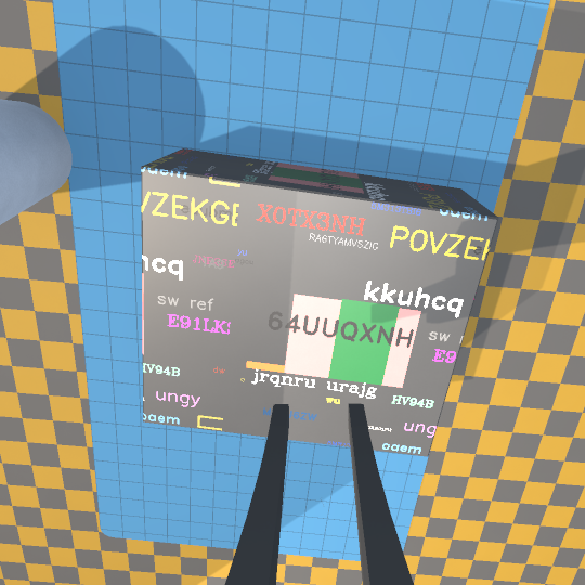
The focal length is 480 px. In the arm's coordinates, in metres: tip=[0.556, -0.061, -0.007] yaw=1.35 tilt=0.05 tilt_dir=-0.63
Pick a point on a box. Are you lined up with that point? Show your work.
Box: pixel (303, 297)
Where the gripper would land: (320, 331)
Offset right in the image ≈ -0.007 m
Offset up in the image ≈ 0.017 m
Image right, in the arm's axes = (cos(yaw), sin(yaw)) = (cos(1.35), sin(1.35)) = (0.219, 0.976)
Image up, in the arm's axes = (-sin(yaw), cos(yaw)) = (-0.976, 0.219)
Move = offset right × image right + offset up × image up = -0.007 × (0.219, 0.976) + 0.017 × (-0.976, 0.219) = (-0.018, -0.003) m
Goal = tip + move = (0.556, -0.061) + (-0.018, -0.003) = (0.538, -0.064) m
Length of the move = √((-0.018)² + (-0.003)²) = 0.018 m
Lined up (within 0.02 m)? 0.018 < 0.02, so yes
